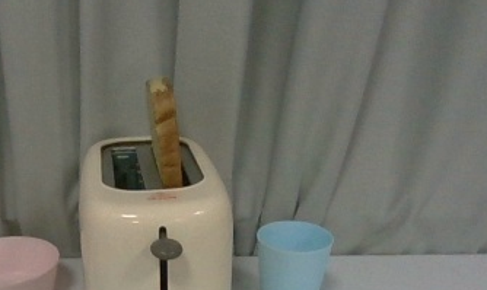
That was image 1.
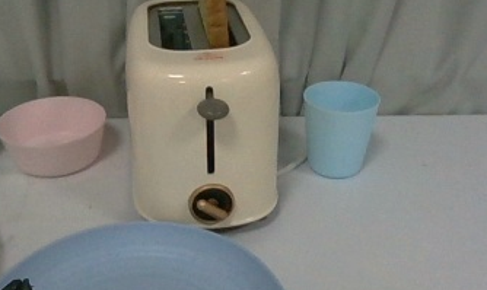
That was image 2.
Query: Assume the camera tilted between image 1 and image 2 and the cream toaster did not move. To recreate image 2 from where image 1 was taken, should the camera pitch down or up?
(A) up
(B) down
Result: B
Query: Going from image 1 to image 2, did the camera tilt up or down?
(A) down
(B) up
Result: A
